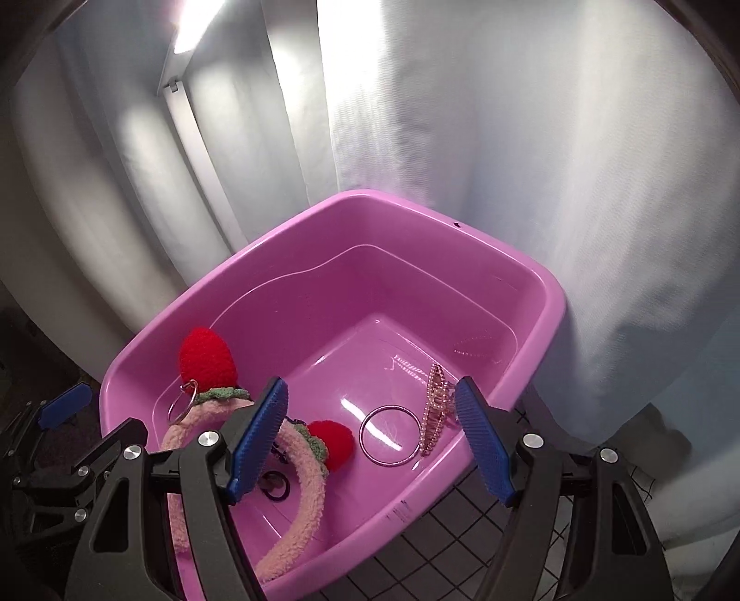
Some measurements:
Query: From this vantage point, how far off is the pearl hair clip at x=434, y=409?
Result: 30.2 centimetres
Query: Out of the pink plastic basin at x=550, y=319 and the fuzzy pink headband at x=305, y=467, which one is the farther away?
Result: the fuzzy pink headband
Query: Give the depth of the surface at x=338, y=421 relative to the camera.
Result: 32.1 centimetres
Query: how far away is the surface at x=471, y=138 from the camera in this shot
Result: 20.4 centimetres
